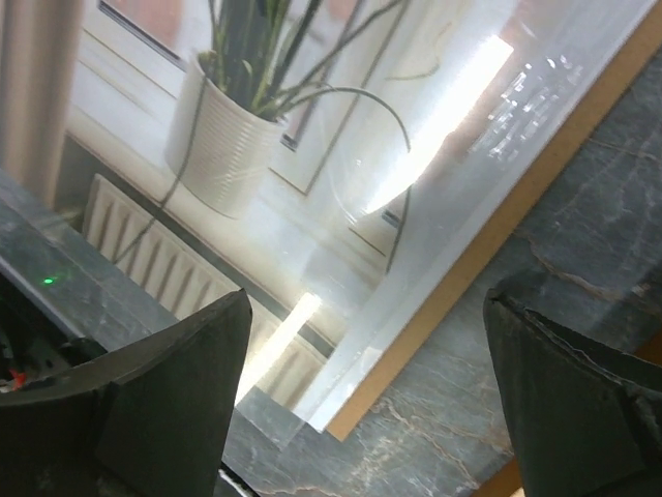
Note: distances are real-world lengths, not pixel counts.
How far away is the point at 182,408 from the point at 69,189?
174 millimetres

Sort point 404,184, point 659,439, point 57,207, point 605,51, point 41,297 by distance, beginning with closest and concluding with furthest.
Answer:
1. point 659,439
2. point 605,51
3. point 404,184
4. point 57,207
5. point 41,297

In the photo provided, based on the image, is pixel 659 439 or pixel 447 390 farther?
pixel 447 390

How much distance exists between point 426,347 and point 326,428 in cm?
7.0

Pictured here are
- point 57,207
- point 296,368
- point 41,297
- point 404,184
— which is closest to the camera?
point 404,184

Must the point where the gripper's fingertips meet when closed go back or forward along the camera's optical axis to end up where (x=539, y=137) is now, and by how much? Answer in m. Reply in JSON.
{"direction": "back", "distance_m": 0.024}

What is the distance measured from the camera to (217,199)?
0.188 metres

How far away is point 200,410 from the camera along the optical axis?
0.108 m

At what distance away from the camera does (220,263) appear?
0.200 metres

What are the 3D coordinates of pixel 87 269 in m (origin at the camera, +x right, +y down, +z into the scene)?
(-0.128, 0.011, 0.248)

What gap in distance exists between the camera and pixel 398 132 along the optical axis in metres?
0.144

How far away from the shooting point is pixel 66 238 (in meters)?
0.246

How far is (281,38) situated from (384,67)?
38mm

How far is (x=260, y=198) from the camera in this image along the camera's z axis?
17.8 cm

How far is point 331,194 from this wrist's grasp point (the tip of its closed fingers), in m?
0.041

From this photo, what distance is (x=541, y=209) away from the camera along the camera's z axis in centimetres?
13.2

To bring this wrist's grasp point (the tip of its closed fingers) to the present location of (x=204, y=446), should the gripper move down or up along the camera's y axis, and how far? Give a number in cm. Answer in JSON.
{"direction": "down", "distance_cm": 3.1}

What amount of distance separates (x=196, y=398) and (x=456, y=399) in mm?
103

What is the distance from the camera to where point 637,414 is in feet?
0.198

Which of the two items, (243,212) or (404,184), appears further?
(243,212)

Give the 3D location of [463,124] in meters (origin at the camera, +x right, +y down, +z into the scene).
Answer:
(0.041, -0.038, 0.134)

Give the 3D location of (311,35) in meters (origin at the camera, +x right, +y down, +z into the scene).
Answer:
(-0.006, -0.069, 0.147)

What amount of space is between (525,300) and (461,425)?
0.060 m

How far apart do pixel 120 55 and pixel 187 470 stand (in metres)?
0.160

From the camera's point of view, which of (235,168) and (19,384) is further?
(19,384)

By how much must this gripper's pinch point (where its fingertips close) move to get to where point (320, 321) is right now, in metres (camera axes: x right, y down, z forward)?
(-0.016, 0.013, 0.036)

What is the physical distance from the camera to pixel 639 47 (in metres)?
0.107
